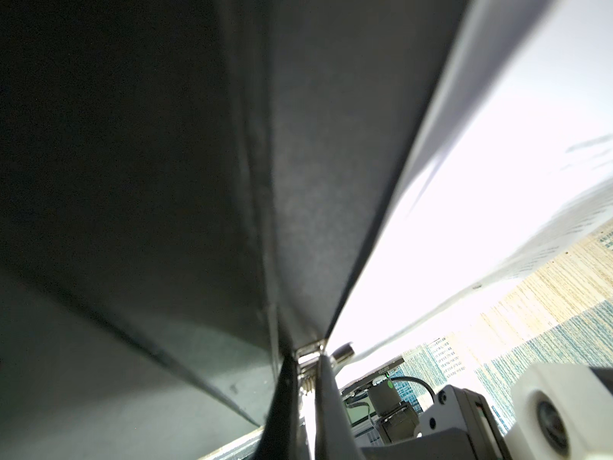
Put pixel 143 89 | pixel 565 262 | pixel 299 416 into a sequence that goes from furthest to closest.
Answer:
pixel 565 262
pixel 299 416
pixel 143 89

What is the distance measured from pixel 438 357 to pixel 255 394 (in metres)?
0.824

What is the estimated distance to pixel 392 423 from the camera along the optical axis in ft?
1.682

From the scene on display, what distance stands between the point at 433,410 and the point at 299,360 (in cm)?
15.7

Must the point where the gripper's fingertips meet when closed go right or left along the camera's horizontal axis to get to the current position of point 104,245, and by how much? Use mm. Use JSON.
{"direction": "left", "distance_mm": 38}

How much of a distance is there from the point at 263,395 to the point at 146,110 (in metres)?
0.136

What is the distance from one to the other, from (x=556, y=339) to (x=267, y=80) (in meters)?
0.839

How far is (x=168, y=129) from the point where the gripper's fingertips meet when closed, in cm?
8.8

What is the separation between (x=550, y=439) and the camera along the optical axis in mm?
111

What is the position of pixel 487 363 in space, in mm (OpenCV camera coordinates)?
(489, 335, 669)

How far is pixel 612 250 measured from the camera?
52.5 cm

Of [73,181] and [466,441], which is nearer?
[73,181]

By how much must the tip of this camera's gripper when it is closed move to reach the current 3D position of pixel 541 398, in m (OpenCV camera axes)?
(0.104, 0.023, 0.018)

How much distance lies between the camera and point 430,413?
7.68 inches

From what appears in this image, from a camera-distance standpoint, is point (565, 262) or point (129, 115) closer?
point (129, 115)

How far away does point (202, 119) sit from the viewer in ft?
0.125

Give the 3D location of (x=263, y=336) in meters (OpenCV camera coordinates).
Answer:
(-0.015, 0.034, 0.090)

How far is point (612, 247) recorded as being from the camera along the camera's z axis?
0.526 meters

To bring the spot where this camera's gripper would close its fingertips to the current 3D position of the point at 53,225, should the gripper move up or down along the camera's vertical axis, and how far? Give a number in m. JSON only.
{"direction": "up", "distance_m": 0.050}

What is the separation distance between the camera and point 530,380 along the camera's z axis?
11.7 centimetres

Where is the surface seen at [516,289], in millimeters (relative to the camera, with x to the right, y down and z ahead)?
(549, 146, 644)

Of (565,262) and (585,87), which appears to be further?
(565,262)

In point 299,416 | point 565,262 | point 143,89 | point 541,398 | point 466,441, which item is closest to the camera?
point 143,89

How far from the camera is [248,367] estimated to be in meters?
0.102

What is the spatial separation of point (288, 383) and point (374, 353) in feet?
0.463

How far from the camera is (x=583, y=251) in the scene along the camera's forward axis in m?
0.559

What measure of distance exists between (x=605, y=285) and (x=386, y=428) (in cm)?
55.5
